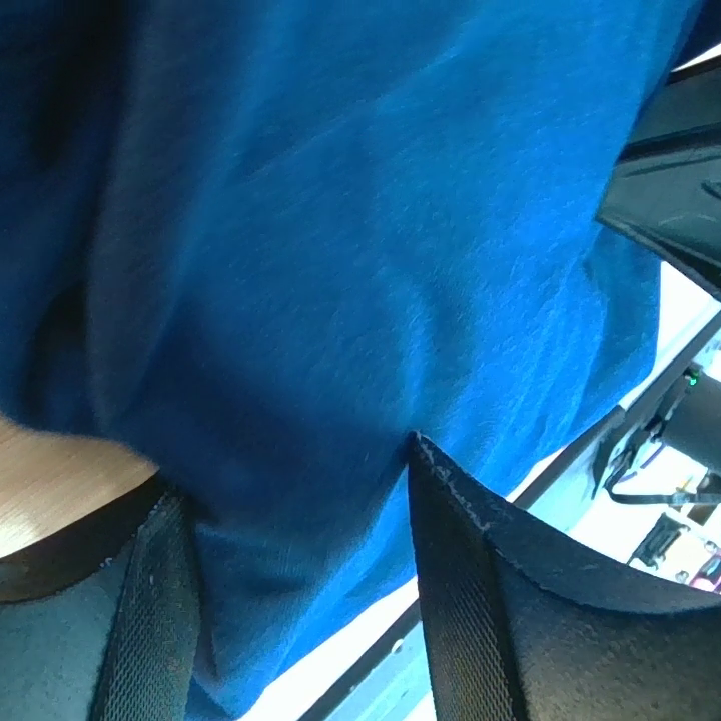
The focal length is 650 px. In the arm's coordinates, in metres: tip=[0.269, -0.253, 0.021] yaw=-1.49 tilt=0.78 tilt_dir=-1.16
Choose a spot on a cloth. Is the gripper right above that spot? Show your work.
Cloth: at (310, 301)
Where the gripper would land: (310, 449)
Offset right in the image ≈ -0.004 m
Offset up in the image ≈ 0.042 m
Image right, in the arm's axes = (cos(yaw), sin(yaw)) = (cos(-1.49), sin(-1.49)) = (0.081, -0.997)
Image up, in the arm's axes = (-sin(yaw), cos(yaw)) = (0.997, 0.081)
Move = offset right * image right + offset up * image up = -0.004 * (0.081, -0.997) + 0.042 * (0.997, 0.081) = (0.042, 0.007) m
Goal = tip + move = (0.269, -0.253) + (0.042, 0.007) = (0.311, -0.246) m
Distance to move = sqrt(0.042^2 + 0.007^2) = 0.043 m
Lined up (within 0.02 m)? 0.043 >= 0.02, so no
